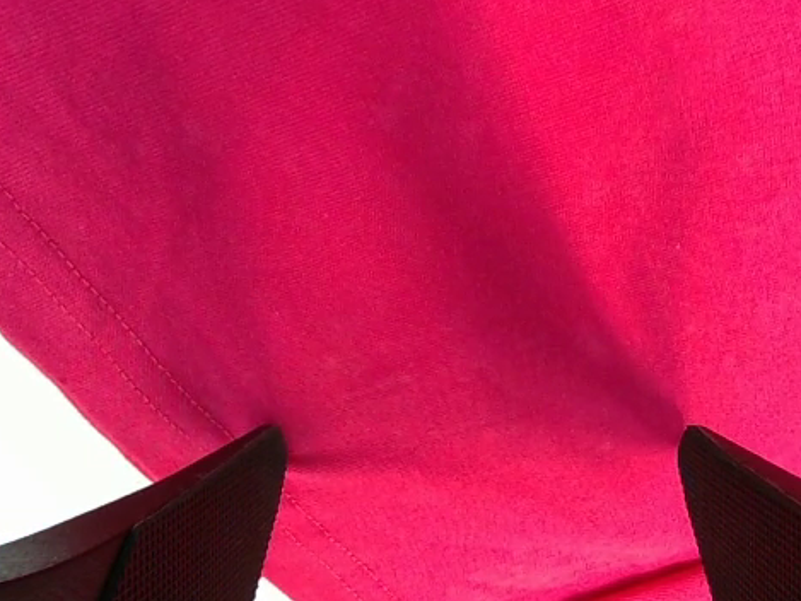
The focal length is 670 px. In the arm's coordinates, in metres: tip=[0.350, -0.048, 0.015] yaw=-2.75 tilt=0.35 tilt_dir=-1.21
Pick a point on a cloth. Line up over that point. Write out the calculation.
Cloth: at (511, 205)
Going straight down, the gripper lands at: (480, 435)
Offset right in the image ≈ 0.006 m
Offset up in the image ≈ 0.054 m
Image right, in the arm's axes = (cos(yaw), sin(yaw)) = (cos(-2.75), sin(-2.75)) = (-0.924, -0.382)
Image up, in the arm's axes = (-sin(yaw), cos(yaw)) = (0.382, -0.924)
Move = offset right × image right + offset up × image up = 0.006 × (-0.924, -0.382) + 0.054 × (0.382, -0.924) = (0.015, -0.052) m
Target = tip + move = (0.350, -0.048) + (0.015, -0.052) = (0.365, -0.100) m
Distance to move = √(0.015² + (-0.052)²) = 0.054 m
Lined up before the move (within 0.02 m)? 0.054 ≥ 0.02, so no
